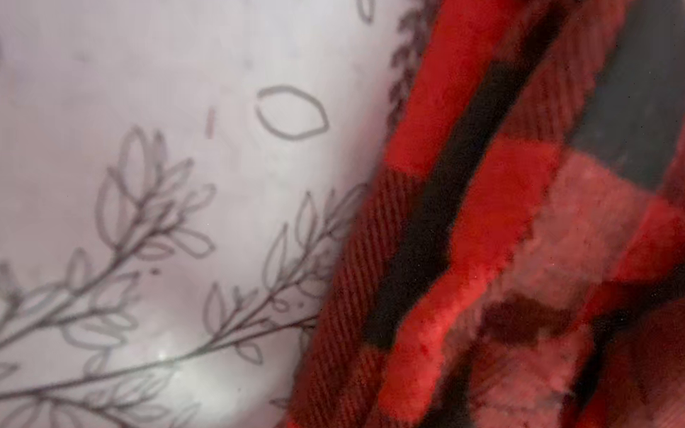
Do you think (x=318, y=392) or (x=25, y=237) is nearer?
(x=25, y=237)

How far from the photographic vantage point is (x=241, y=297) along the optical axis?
6.1 cm

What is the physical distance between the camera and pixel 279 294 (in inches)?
2.55

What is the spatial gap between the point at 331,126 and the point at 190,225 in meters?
0.020

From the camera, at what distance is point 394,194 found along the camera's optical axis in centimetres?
6.7

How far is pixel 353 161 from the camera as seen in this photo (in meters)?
0.065

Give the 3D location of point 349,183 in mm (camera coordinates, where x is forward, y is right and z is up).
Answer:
(66, 1, 4)

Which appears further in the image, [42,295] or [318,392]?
[318,392]

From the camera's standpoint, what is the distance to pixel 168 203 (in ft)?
0.169

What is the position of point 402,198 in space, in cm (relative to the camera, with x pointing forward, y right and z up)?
(6.7, 0.9, 0.2)

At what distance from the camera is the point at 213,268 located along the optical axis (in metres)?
0.057

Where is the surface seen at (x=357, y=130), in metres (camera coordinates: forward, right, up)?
(0.063, 0.002, 0.010)

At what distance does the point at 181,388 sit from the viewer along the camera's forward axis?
0.060 meters

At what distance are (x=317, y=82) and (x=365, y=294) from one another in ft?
0.093

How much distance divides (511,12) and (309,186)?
0.034 m

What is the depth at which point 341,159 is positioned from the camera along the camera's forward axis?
6.3 centimetres

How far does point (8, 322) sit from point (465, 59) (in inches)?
2.32

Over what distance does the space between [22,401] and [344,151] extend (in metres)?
0.045

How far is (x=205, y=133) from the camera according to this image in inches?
2.04

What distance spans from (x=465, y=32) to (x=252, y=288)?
4.2 cm

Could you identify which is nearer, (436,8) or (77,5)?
(77,5)
